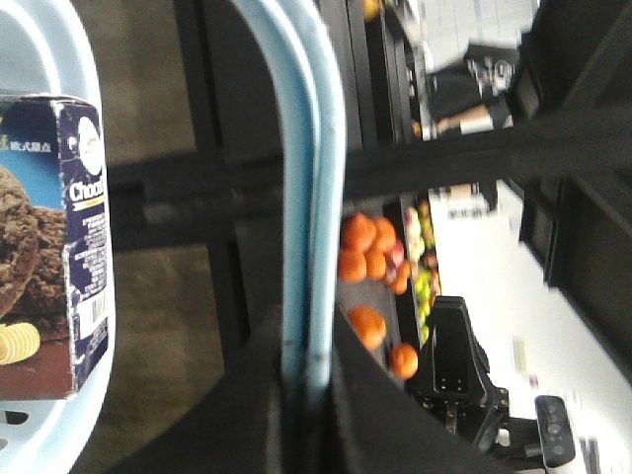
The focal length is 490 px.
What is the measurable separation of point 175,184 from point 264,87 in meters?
0.224

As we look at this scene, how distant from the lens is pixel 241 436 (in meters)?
0.065

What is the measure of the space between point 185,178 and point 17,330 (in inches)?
24.57

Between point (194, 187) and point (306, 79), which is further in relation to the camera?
point (194, 187)

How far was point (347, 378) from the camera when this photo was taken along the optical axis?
8.3cm

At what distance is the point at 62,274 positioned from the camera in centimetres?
20.8

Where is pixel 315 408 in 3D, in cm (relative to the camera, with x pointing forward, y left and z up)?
(9.0, -0.2, -3.5)

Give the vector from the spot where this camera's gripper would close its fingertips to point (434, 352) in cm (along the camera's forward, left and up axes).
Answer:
(35.5, -12.7, -10.2)

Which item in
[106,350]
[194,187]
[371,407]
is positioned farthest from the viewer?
[194,187]

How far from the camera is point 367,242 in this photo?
1.276 m

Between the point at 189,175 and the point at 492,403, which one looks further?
the point at 189,175

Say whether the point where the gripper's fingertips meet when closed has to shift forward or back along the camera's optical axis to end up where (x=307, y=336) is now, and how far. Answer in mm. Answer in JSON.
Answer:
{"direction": "back", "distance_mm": 29}

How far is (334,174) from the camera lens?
0.274 ft

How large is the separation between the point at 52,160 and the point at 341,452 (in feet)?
0.594

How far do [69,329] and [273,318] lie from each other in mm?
144

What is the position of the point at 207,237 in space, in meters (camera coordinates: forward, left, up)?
(0.826, 0.163, -0.036)

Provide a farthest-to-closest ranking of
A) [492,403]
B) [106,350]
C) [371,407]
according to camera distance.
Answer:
1. [492,403]
2. [106,350]
3. [371,407]

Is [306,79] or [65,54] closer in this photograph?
[306,79]

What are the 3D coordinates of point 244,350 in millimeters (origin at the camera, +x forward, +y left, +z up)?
(94, 11, -26)

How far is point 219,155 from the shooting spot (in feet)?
2.568

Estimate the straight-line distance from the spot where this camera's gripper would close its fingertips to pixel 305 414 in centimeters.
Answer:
3.2

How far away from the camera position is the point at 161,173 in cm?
82.0

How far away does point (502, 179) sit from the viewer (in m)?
0.626

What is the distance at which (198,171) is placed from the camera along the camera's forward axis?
0.804 meters

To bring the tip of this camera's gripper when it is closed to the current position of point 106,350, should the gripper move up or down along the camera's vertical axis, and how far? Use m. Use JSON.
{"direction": "down", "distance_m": 0.037}

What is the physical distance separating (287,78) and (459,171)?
23.73 inches

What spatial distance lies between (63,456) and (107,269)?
89mm
